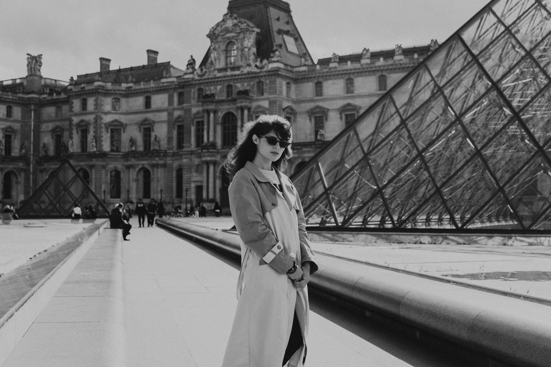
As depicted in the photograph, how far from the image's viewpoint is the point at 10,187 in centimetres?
6656

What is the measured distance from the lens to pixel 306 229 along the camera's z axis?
15180mm

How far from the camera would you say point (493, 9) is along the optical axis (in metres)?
15.9

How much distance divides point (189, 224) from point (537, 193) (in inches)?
446

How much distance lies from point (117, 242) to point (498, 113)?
27.9 ft

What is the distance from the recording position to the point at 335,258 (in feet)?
26.3

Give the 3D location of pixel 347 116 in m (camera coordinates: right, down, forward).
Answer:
(5.73, -5.36, 51.94)

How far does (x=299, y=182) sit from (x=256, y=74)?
37.7 m

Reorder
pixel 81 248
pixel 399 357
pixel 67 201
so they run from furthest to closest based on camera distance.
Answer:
pixel 67 201, pixel 81 248, pixel 399 357

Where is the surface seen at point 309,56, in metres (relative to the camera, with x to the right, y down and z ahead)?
(3.16, -11.88, 60.50)

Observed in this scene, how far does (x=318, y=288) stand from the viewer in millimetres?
7359

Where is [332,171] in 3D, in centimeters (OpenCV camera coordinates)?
(139, -28, 1577)

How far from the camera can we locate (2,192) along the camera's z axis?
6569 centimetres

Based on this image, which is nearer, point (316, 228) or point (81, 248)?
point (81, 248)

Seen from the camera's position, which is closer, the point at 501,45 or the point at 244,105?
the point at 501,45

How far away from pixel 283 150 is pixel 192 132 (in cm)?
5369

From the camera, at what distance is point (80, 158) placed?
2453 inches

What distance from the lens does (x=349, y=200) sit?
14906mm

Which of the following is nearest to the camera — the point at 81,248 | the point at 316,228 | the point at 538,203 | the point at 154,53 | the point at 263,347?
the point at 263,347

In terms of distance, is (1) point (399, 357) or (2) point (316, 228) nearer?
(1) point (399, 357)

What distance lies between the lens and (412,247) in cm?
1204

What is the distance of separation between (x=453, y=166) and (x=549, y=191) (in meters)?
2.10

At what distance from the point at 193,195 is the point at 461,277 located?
164 feet
